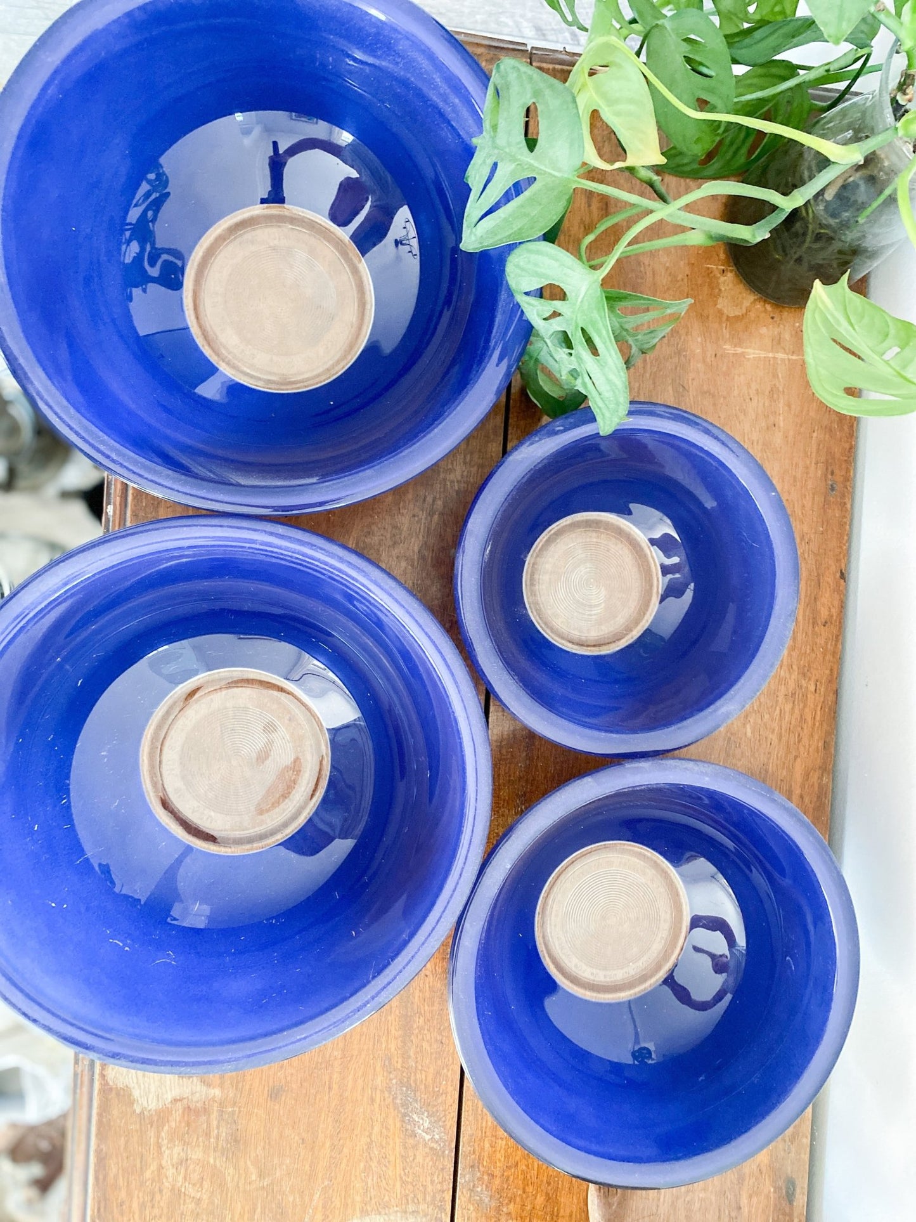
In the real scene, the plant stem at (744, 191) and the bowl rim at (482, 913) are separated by 35.7 centimetres, point to point.
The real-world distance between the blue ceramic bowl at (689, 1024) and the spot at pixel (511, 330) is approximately 39.1 centimetres.
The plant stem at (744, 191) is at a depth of 60.4 centimetres.
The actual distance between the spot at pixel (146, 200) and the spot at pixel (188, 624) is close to 22.8 centimetres.
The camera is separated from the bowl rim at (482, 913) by 69.1 centimetres.
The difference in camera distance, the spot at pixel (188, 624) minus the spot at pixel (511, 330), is 11.2 centimetres.
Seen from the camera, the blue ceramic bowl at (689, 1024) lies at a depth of 77.5 centimetres.
